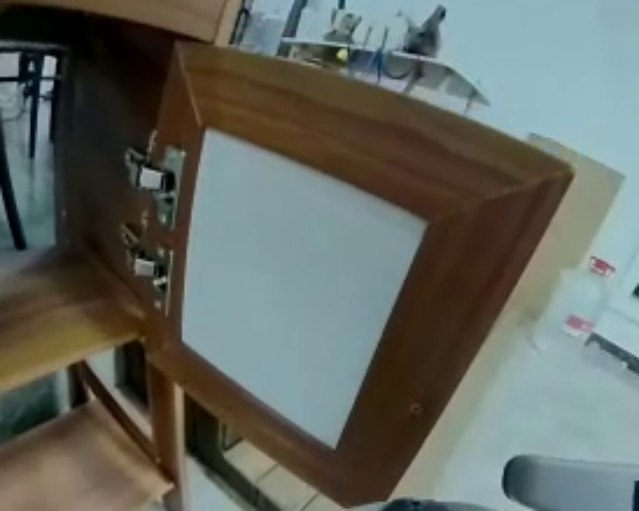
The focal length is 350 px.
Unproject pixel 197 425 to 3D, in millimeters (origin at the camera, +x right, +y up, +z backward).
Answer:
(-235, -299, -600)

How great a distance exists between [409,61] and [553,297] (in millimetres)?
1316

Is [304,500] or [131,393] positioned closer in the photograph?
[304,500]

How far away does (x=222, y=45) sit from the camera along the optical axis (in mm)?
265

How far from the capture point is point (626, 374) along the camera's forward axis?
1403 millimetres

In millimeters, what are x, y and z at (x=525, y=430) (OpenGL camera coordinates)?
(641, -548, -889)

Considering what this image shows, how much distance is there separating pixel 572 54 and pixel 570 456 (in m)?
2.11

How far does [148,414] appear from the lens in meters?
0.70

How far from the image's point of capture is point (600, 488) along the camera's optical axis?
90 mm

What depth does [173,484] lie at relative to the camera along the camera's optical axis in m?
0.46

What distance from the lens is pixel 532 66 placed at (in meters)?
1.76

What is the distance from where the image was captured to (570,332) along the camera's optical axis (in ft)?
4.41

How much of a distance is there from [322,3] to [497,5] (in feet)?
5.45

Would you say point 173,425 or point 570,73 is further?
point 570,73

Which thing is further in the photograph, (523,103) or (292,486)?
(523,103)

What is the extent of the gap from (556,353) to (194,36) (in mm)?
1811

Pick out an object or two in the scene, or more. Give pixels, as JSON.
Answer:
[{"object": "door", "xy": [332, 288]}]

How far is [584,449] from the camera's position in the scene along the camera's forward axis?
842mm
